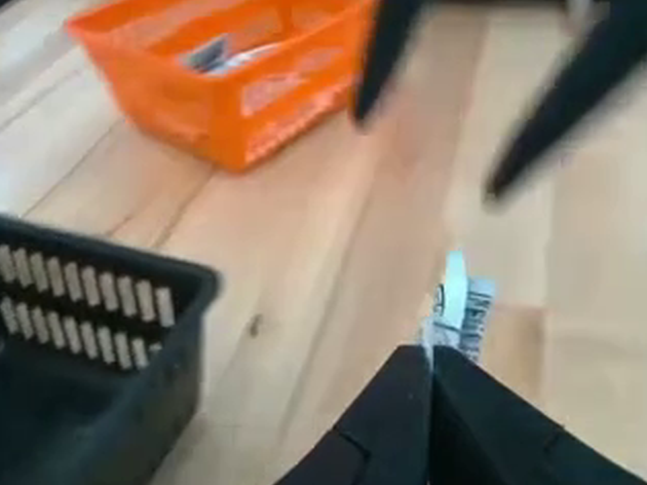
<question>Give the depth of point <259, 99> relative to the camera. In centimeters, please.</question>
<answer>The camera is 30.9 cm from point <259, 99>.</answer>
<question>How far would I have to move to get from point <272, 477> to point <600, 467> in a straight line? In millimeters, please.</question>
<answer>Roughly 157 mm in a straight line.</answer>
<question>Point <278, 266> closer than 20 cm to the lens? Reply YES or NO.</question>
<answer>NO</answer>
